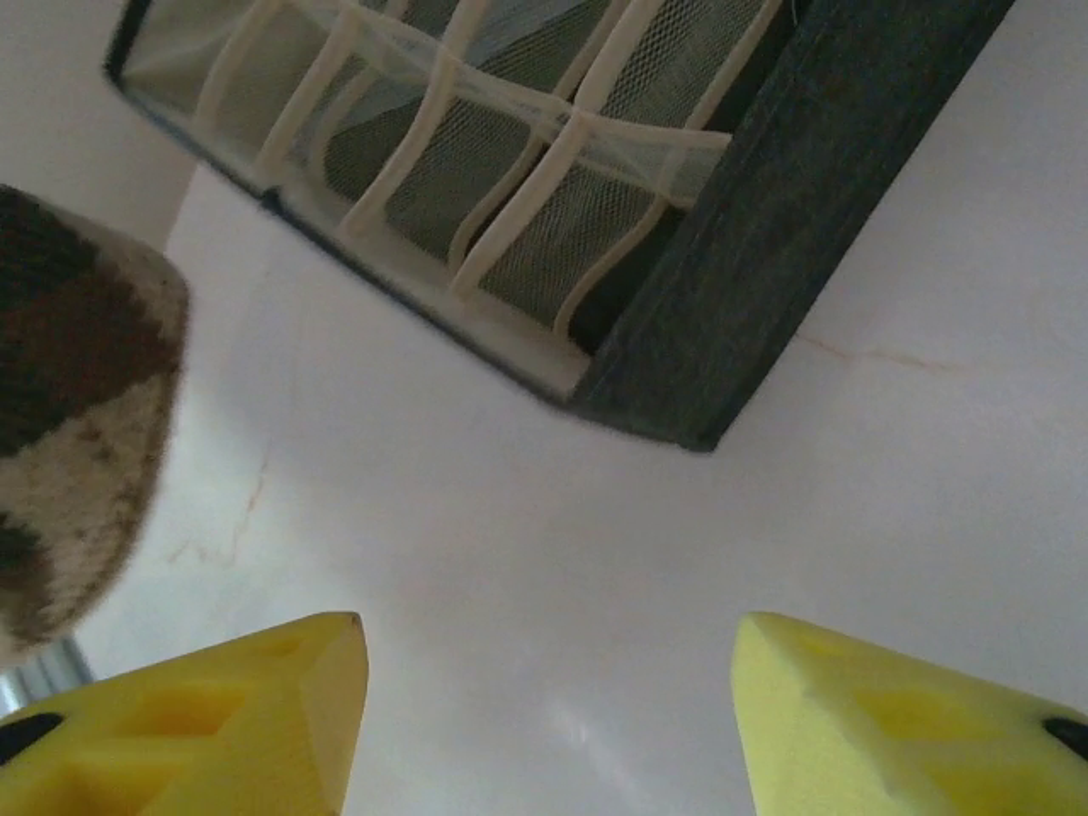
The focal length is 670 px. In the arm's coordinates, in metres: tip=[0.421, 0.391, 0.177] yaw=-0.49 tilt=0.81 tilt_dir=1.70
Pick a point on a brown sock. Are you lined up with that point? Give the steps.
Brown sock: pixel (77, 425)
Going straight down, the gripper lands at: (789, 573)
Error right in the picture ≈ -0.033 m
Error up in the picture ≈ 0.028 m
Picture right, in the arm's axes = (cos(yaw), sin(yaw)) = (cos(-0.49), sin(-0.49)) = (0.882, -0.471)
Picture up, in the arm's axes = (-sin(yaw), cos(yaw)) = (0.471, 0.882)
Move = error right × picture right + error up × picture up = -0.033 × (0.882, -0.471) + 0.028 × (0.471, 0.882) = (-0.016, 0.040) m
Goal = tip + move = (0.421, 0.391) + (-0.016, 0.040) = (0.405, 0.431) m
Distance to move = √((-0.016)² + 0.040²) = 0.043 m
Lined up (within 0.02 m)? 0.043 ≥ 0.02, so no
